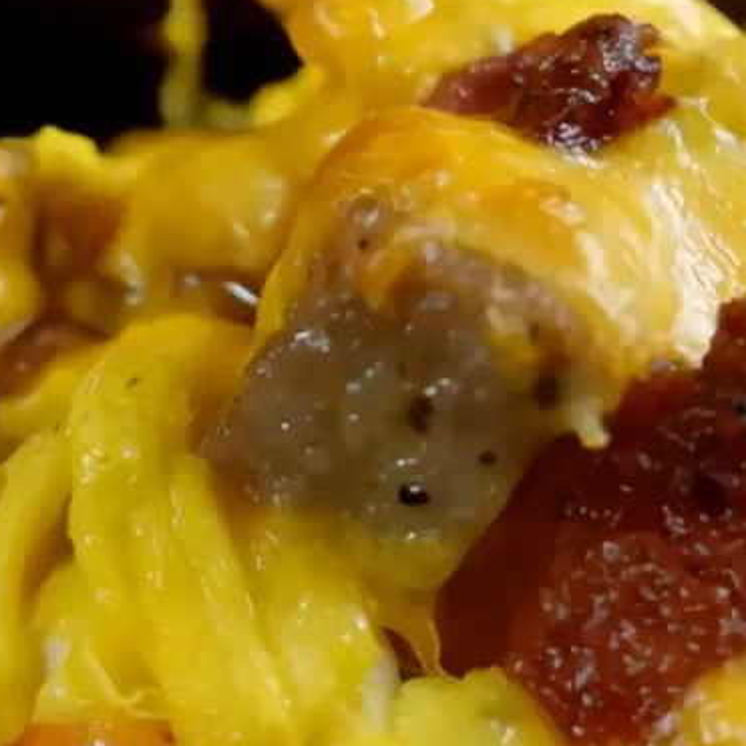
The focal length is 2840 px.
Judging by eye, the spot at 256,555 is 4.6 inches from the camera.
Looking at the browned sausage piece at 393,395 and the spot at 91,181, what sits nearer the lens is the browned sausage piece at 393,395.
Compared with the spot at 648,348, the spot at 238,224 is farther from the lens by 0.9 inches.
The distance between the camera and the bacon bit at 710,521 comes out to 4.4 inches.
Measured in 3D, the distance from the browned sausage piece at 393,395 to the bacon bit at 710,521 is 0.5 inches.
